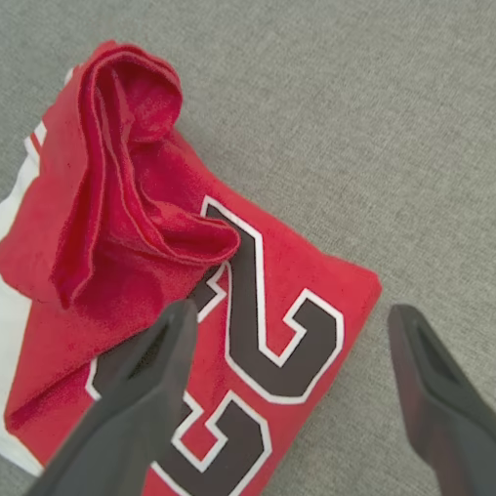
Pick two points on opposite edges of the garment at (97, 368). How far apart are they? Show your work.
True span ≈ 15.2 cm
Edges: (16, 462), (244, 200)
Apparent span = √((244 − 16)² + (462 − 200)²) = 347 px
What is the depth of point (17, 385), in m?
0.195
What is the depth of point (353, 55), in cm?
24.9
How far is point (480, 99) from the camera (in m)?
0.234
